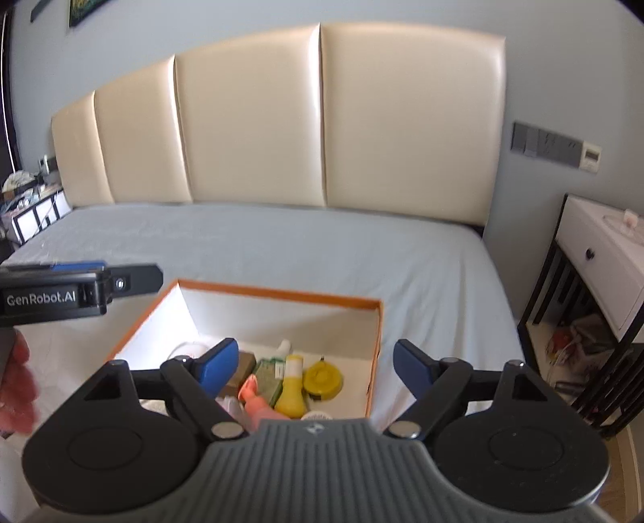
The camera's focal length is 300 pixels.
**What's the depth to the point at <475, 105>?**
557 mm.

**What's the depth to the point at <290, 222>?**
783 mm.

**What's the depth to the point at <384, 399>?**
357 mm.

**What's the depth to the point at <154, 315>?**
359 mm.

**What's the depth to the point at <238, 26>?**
618 mm.

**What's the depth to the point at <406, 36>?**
510 mm.

